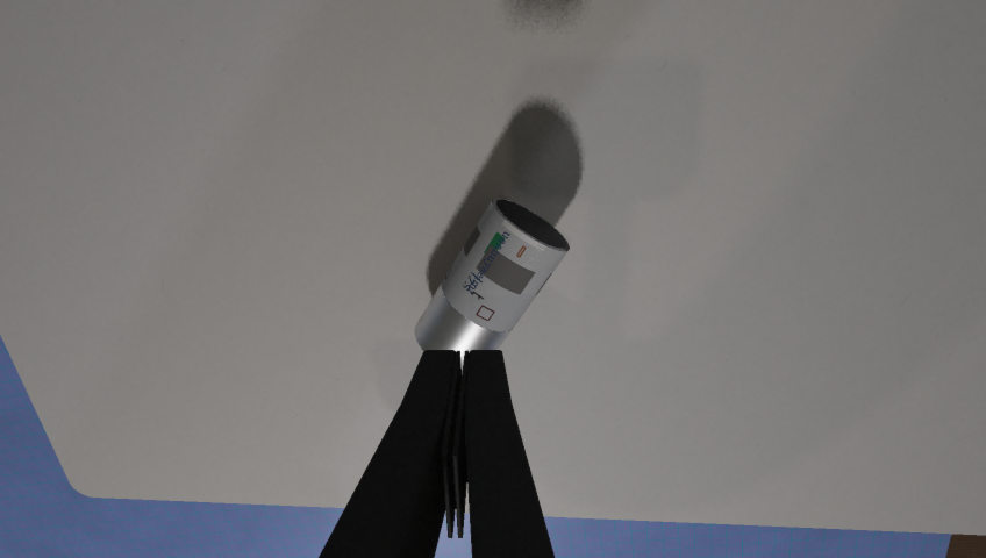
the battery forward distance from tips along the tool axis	2.0 inches
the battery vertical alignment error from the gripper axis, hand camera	0.2 inches up
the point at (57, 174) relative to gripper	6.6 inches to the left, then 1.2 inches up, then 3.6 inches forward
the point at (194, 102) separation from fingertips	5.9 inches
